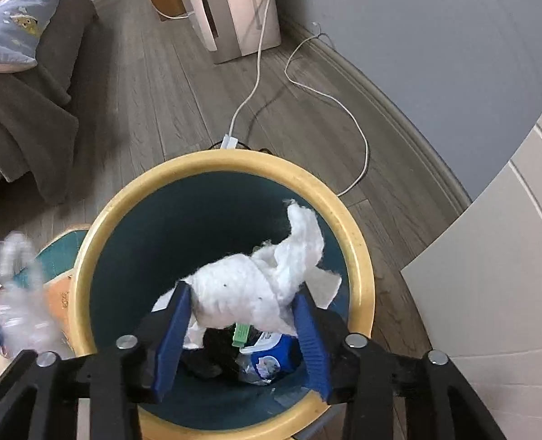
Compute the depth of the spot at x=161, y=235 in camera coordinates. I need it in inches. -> Roughly 11.5 inches from the viewpoint.
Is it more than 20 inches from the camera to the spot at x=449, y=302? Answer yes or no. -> No.
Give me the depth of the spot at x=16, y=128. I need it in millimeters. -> Depth: 415 millimeters.
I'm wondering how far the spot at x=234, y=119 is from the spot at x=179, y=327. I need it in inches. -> It comes to 24.4 inches.
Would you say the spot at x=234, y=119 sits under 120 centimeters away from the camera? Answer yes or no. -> Yes.
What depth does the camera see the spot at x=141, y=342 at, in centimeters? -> About 7.1 centimeters.
